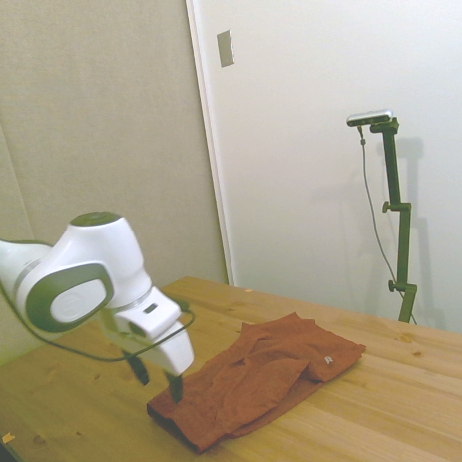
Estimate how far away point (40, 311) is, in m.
0.487
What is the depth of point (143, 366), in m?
0.718
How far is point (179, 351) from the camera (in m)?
0.589
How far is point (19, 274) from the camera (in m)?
0.527
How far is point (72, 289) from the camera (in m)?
0.499
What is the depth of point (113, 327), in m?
0.599
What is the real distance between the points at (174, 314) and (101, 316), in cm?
16.5
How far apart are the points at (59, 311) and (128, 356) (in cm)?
24.1
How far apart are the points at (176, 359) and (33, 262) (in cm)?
24.2
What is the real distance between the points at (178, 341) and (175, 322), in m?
0.029
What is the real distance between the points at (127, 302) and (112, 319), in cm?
4.0
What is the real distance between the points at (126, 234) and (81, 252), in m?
0.065
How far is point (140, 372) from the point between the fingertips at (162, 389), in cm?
5.0
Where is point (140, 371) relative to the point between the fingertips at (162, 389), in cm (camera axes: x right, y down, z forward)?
-4.1, -3.0, 0.6
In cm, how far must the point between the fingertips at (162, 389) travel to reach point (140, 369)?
5.4
